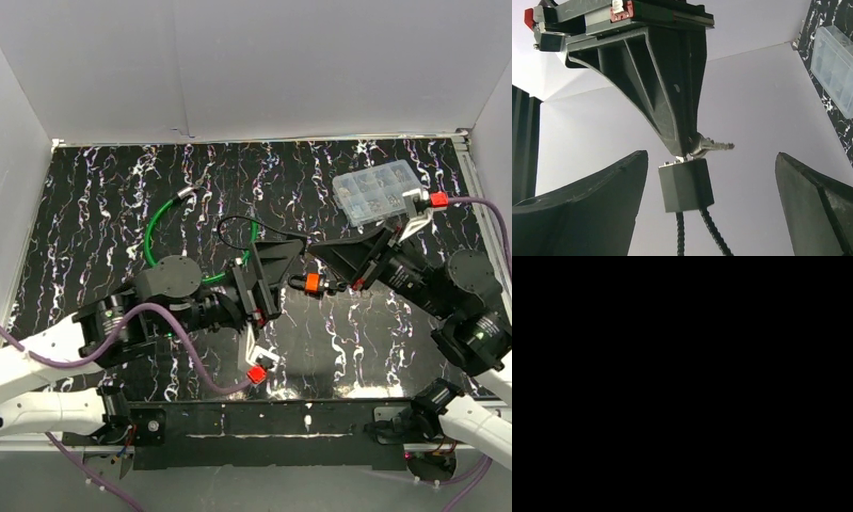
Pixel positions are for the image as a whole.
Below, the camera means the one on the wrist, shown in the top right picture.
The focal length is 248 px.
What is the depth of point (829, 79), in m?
0.60
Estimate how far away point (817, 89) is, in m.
0.80
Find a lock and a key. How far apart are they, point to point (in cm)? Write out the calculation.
Lock: pixel (685, 184), depth ≈ 15.4 cm
Key: pixel (713, 146), depth ≈ 16.0 cm
Gap across the image ≈ 2.9 cm
Depth gap = 16.0 - 15.4 = 0.6 cm
Straight-line distance = sqrt(gap across the image^2 + depth gap^2) = sqrt(2.9^2 + 0.6^2) = 3.0 cm
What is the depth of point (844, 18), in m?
0.56
